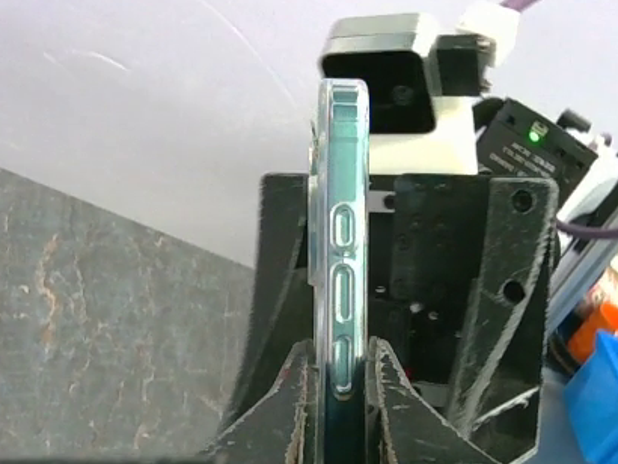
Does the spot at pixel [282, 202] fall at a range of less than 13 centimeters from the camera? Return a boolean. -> false
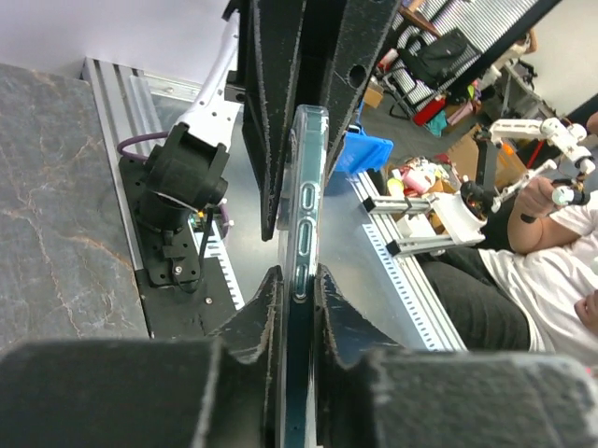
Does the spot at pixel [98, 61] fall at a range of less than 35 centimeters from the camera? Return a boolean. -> false
